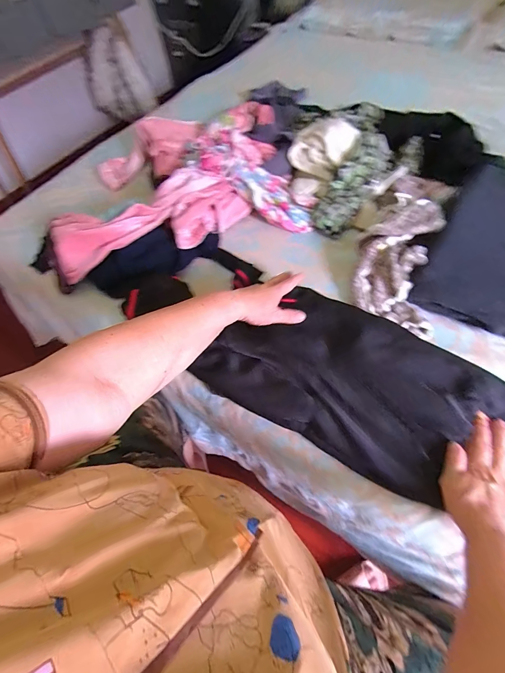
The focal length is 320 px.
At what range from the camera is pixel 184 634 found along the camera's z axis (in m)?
0.176

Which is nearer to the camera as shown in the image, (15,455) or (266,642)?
(266,642)

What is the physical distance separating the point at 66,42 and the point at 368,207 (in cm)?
183.5

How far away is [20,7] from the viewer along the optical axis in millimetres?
1305

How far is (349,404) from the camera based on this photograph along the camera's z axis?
0.495 metres

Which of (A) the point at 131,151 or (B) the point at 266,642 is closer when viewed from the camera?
(B) the point at 266,642

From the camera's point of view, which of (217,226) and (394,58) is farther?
(394,58)

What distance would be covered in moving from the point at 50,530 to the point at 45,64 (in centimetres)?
222.6

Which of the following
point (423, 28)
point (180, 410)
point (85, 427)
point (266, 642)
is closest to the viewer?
point (266, 642)

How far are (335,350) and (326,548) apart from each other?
0.734 metres

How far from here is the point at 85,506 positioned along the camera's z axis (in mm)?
219

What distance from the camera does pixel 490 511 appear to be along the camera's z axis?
14.75 inches

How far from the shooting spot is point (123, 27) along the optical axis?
4.923ft

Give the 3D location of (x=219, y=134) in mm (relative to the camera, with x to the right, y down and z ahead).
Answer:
(-80, -494, 774)

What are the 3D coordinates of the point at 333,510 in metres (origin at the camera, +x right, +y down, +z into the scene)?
(0.140, 0.300, 0.544)

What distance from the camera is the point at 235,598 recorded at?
0.211m

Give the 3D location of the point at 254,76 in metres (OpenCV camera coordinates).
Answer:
(0.008, -1.082, 1.313)

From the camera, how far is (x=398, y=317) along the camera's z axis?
566 millimetres

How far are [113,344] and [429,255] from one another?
0.550m

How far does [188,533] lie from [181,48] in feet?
8.779

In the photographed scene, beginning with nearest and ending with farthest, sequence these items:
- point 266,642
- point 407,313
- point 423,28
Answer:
point 266,642
point 407,313
point 423,28

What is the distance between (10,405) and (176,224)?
1.585 feet

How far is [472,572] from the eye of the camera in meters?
0.331
